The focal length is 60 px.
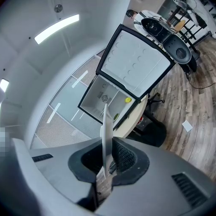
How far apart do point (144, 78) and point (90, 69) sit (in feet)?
6.434

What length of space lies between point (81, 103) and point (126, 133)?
0.506 meters

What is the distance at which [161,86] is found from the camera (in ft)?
4.712

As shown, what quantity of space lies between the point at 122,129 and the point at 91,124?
4.030 feet

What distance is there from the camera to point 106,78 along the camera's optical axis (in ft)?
1.679

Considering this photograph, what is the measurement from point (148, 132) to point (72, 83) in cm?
229.6

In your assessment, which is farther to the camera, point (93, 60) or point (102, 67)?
point (93, 60)

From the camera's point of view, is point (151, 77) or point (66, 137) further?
point (66, 137)

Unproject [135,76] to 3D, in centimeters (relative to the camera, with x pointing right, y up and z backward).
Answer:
(19.8, 23.3, -41.3)

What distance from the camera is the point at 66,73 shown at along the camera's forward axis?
1.705m

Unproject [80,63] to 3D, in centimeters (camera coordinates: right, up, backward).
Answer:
(-93.4, 151.6, -180.4)

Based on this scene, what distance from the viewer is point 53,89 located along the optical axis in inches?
62.64

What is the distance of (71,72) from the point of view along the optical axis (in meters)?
1.728

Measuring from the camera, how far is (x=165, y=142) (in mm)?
670

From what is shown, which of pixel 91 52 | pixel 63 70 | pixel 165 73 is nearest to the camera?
pixel 165 73

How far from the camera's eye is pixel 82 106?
65.4 centimetres

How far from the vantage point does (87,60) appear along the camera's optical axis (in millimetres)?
1838

